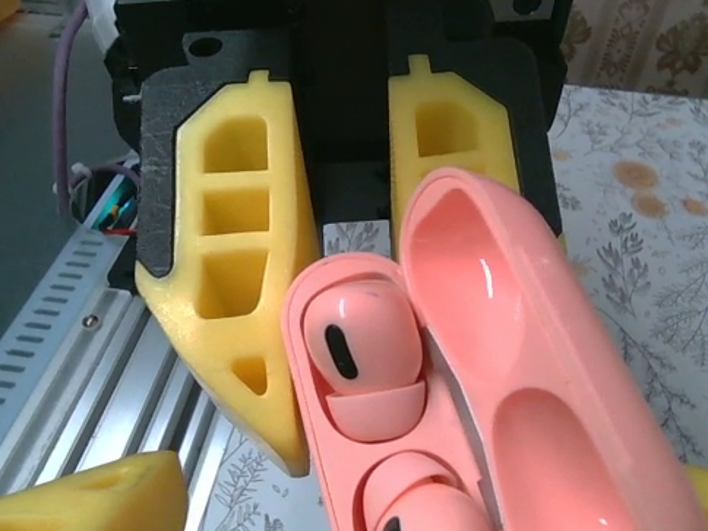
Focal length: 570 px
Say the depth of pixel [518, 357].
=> Approx. 6.4cm.
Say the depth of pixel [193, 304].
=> Approx. 8.8cm.
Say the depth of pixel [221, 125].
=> Approx. 9.6cm.
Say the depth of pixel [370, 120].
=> Approx. 13.0cm.
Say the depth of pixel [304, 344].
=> Approx. 8.1cm.
